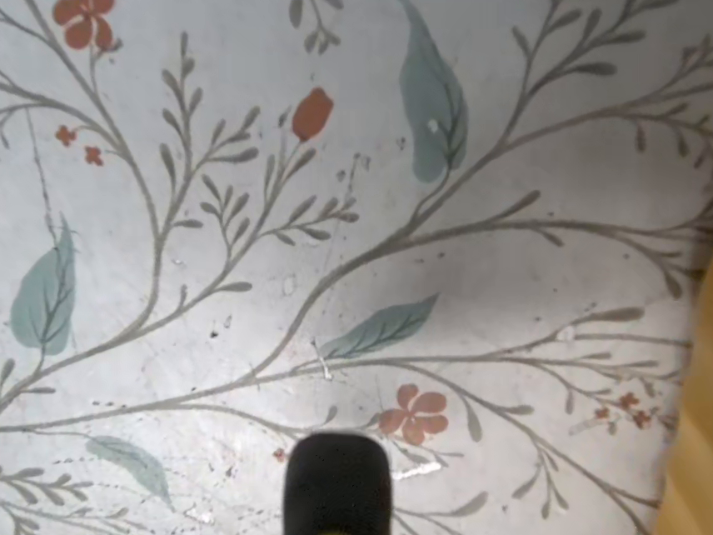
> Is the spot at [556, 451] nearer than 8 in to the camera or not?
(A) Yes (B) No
(A)
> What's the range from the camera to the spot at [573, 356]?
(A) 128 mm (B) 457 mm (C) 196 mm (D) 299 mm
(A)
